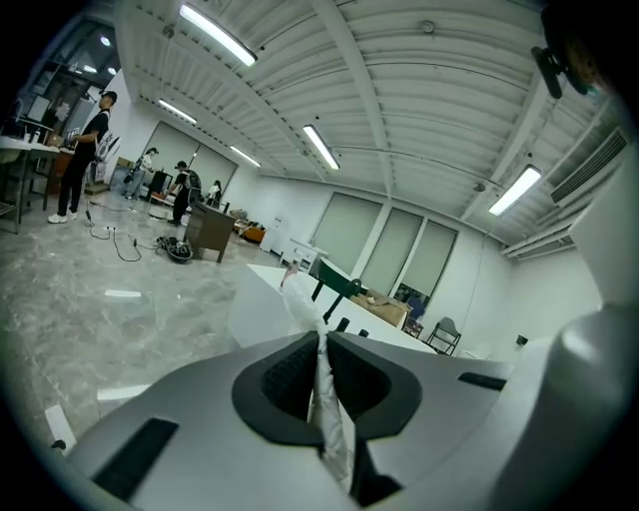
The range from the camera to the spot at pixel column 248, row 185 is 17 feet.
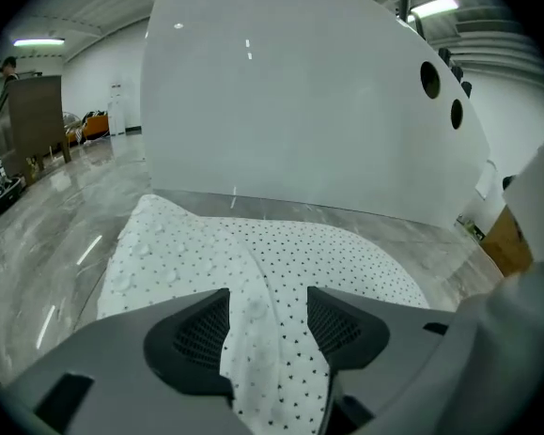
The range from the camera to the spot at pixel column 217, row 178 is 1 foot.
